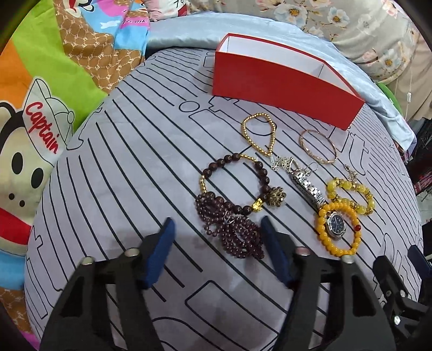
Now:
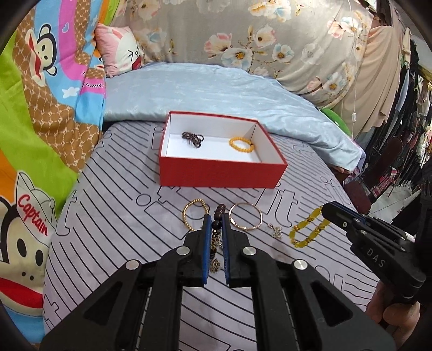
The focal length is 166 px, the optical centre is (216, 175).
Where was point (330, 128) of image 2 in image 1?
[386, 101]
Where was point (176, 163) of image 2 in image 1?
[239, 62]
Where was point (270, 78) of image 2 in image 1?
[325, 40]
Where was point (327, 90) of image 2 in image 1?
[383, 65]
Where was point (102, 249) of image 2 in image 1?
[117, 161]
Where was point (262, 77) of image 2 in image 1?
[317, 37]
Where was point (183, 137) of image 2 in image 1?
hidden
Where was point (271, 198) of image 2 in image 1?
[343, 137]
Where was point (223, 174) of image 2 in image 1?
[295, 90]
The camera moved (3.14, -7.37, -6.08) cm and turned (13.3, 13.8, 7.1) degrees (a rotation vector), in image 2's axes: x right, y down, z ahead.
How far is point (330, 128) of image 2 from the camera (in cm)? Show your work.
Same point in image 1: (386, 101)
Lens distortion: too large to triangulate
Depth ≈ 72.2 cm
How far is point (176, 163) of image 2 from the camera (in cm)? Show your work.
Same point in image 1: (239, 62)
Lens distortion: too large to triangulate
Depth ≈ 25.1 cm
